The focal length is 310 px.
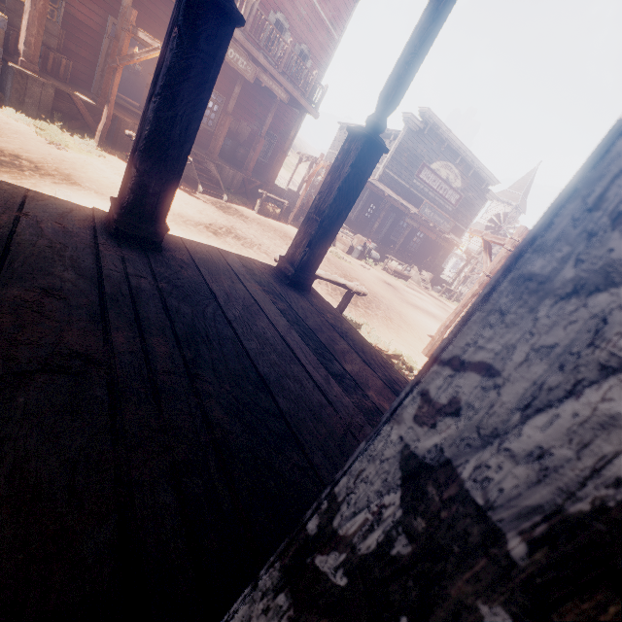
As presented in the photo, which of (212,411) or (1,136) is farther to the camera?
(1,136)

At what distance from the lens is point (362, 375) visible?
2342 mm

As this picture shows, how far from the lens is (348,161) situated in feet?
9.77

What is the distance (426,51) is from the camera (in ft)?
8.97

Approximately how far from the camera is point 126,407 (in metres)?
1.12

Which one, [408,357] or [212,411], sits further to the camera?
[408,357]

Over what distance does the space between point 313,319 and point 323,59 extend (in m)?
19.3

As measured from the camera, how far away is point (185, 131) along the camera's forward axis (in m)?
2.12

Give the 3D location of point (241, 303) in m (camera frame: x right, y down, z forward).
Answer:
(-0.53, -0.06, 2.35)

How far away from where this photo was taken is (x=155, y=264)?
2.22 m

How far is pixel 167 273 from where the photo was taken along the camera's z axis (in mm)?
2207

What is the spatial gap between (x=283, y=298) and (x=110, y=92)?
9.00 metres

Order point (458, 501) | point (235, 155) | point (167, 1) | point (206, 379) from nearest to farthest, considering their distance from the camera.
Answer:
1. point (458, 501)
2. point (206, 379)
3. point (167, 1)
4. point (235, 155)

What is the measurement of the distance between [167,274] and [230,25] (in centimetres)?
162

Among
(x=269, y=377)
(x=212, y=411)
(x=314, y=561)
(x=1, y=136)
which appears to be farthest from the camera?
(x=1, y=136)

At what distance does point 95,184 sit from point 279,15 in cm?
1309

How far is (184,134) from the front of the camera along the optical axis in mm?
2121

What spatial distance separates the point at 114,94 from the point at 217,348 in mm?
9769

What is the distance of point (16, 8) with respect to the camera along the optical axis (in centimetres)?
788

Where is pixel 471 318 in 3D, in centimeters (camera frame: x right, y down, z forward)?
(17, 1, 33)

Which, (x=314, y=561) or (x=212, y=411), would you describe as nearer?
(x=314, y=561)

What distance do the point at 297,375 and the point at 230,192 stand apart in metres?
12.5

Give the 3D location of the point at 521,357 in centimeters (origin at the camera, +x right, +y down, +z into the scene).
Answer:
(20, 4, 29)
